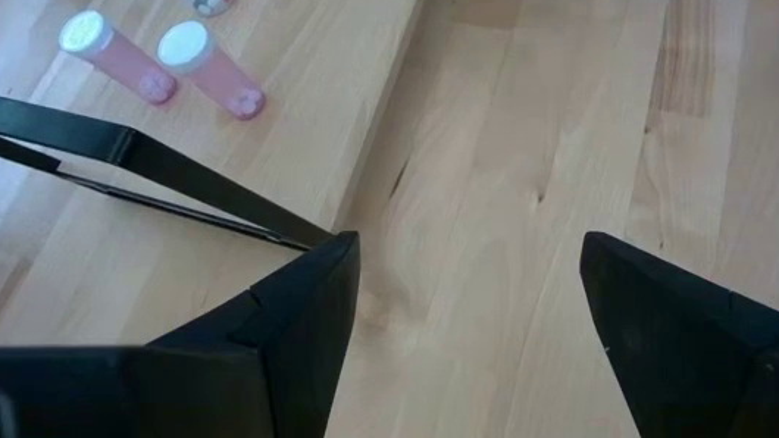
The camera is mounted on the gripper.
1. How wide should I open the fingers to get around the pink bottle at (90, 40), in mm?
Roughly 23 mm.
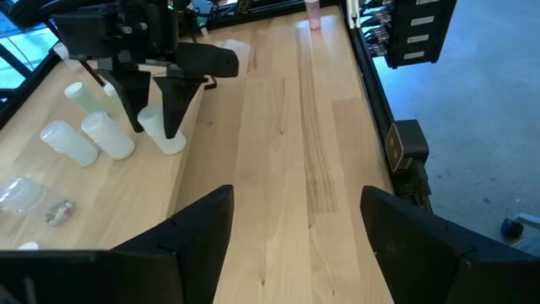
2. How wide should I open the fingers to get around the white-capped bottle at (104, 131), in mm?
Roughly 31 mm.
